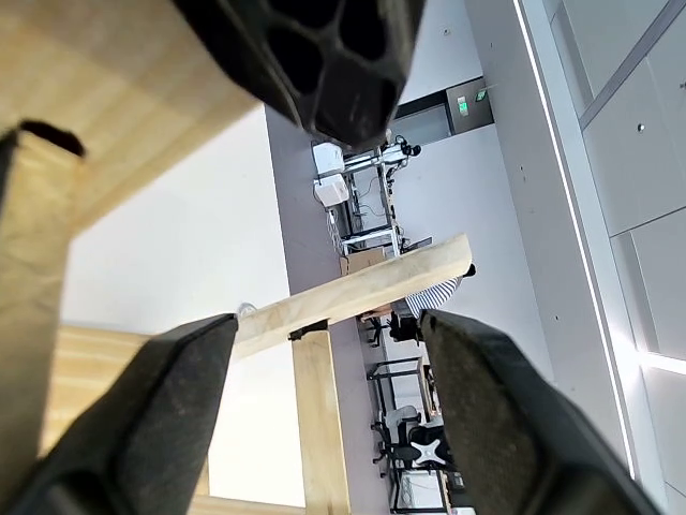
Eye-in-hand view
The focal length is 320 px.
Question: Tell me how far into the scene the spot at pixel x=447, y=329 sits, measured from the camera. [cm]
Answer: I'd estimate 8.2 cm.

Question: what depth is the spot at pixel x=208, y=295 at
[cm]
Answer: It's 30.9 cm away.

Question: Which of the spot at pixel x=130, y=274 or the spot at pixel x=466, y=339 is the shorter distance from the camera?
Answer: Pretty sure it's the spot at pixel x=466, y=339.

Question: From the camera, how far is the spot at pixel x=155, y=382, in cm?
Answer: The spot at pixel x=155, y=382 sits about 6.1 cm away.

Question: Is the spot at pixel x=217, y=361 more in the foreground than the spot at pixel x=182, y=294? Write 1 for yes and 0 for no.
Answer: 1

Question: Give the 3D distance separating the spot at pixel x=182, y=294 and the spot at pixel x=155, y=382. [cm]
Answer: Looks like 23.5 cm.

